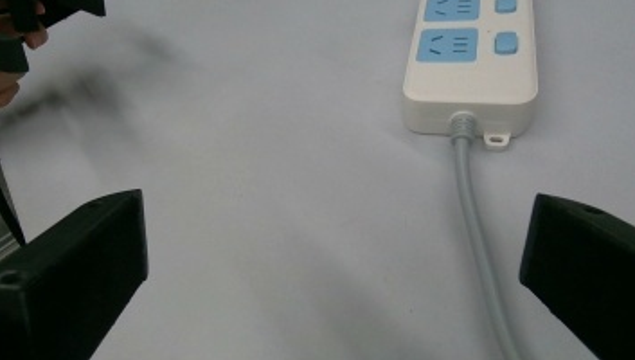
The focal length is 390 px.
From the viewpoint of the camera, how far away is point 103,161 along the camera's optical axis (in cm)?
29.5

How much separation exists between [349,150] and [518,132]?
0.095 metres

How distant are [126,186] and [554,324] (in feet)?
0.867

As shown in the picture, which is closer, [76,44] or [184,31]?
[184,31]

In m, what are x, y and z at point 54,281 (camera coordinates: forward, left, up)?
(0.060, 0.042, -0.016)

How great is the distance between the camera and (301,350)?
18.3 cm

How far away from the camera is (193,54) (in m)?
0.355

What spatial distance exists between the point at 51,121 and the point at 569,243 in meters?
0.403

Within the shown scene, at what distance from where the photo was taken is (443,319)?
17.8 cm

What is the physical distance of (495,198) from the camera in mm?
206

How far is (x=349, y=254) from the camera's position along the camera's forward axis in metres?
0.206

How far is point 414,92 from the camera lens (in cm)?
22.3

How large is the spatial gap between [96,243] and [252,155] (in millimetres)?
194

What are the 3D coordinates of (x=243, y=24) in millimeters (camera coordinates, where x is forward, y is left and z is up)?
(367, 71, 149)

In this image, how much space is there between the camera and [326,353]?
18.0 cm

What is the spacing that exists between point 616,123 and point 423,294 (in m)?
0.143

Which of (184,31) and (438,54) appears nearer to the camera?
(438,54)

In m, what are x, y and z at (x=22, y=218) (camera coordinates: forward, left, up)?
(0.277, 0.221, -0.029)

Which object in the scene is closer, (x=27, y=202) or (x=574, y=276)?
(x=574, y=276)

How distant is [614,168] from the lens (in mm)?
203

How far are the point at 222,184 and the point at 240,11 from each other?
8.46 inches

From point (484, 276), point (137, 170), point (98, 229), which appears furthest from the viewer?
point (137, 170)

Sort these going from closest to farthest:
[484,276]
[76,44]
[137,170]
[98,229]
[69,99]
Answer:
[98,229]
[484,276]
[137,170]
[69,99]
[76,44]
